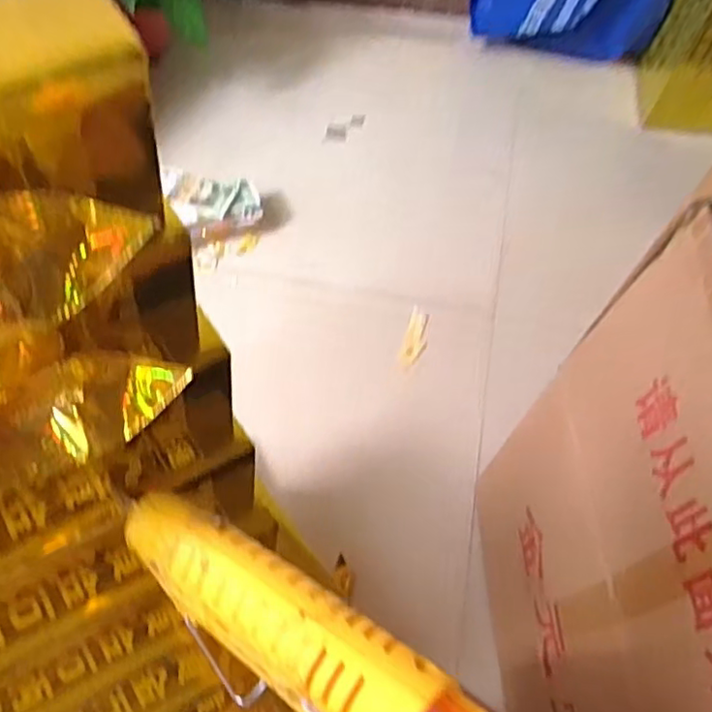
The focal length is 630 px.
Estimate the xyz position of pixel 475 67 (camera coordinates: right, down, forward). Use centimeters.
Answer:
(21.6, -57.0, 153.7)

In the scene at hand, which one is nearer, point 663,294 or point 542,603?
point 663,294

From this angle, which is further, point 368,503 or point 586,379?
point 368,503

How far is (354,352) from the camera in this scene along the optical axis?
3.508 feet

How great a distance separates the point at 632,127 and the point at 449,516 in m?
0.95

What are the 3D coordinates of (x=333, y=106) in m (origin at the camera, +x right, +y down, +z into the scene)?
(-0.070, -0.482, 1.413)

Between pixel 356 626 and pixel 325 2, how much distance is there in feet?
5.49

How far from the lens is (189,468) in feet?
0.78

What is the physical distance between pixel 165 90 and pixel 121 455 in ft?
4.32

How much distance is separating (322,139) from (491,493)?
816mm

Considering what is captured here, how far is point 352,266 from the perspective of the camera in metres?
1.14

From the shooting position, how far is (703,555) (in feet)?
1.50

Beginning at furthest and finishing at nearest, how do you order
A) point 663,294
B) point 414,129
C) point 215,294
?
point 414,129 → point 215,294 → point 663,294

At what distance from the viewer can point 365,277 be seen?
1.13m

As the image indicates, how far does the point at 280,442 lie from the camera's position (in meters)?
1.00

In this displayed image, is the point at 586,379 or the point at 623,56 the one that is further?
the point at 623,56

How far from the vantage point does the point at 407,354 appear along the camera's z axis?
1.05 meters

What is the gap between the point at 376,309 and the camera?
1100mm

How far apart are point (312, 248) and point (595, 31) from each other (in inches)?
30.13

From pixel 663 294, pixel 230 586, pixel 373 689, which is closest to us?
pixel 373 689

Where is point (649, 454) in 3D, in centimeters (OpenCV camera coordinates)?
(21.7, 8.5, 53.0)

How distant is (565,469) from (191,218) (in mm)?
729

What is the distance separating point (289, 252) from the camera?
1156 millimetres
